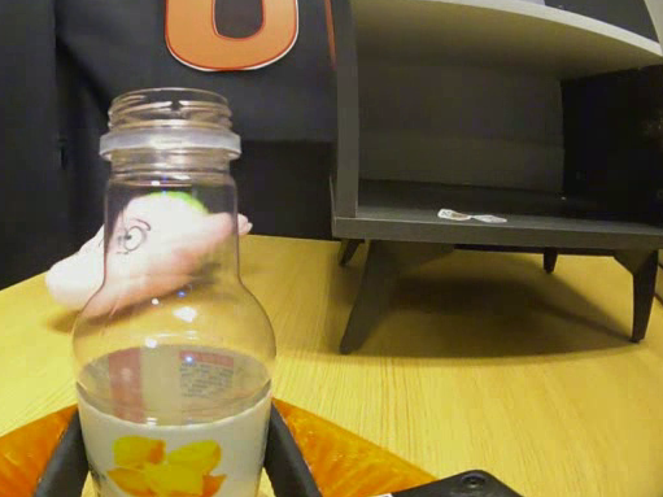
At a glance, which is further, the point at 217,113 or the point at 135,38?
the point at 135,38

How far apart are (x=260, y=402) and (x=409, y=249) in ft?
0.870

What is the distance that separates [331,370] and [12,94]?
751 mm

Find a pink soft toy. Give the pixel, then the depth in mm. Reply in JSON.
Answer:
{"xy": [139, 254], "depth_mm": 100}

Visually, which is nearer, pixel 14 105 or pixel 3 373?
pixel 3 373

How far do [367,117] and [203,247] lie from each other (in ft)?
1.420

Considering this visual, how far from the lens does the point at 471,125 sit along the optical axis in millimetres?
494

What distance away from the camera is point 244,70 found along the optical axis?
2.173ft

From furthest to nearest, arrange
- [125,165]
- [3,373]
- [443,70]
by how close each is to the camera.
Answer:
[443,70] → [3,373] → [125,165]

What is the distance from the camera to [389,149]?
1.661ft

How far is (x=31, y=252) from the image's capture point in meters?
0.644

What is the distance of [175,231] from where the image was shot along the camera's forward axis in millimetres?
101

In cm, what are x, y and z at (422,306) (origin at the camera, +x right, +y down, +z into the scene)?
(11.0, 7.6, 47.9)

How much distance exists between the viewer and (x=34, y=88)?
0.587 meters

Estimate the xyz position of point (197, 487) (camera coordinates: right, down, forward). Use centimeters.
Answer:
(-3.2, 8.0, 9.9)

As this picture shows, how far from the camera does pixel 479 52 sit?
0.389 meters

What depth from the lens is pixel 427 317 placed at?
45.3 centimetres
